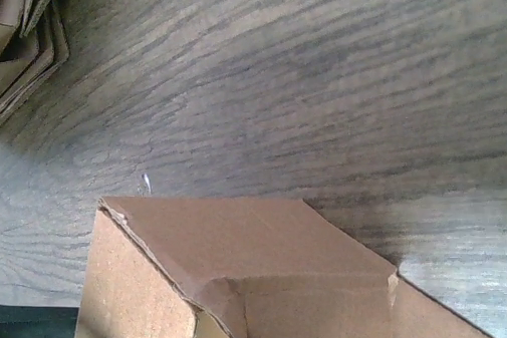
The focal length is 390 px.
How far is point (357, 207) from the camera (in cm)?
15.7
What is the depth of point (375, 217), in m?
0.15
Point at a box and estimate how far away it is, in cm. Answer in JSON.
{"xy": [188, 276], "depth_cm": 9.5}
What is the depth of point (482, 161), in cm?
12.6
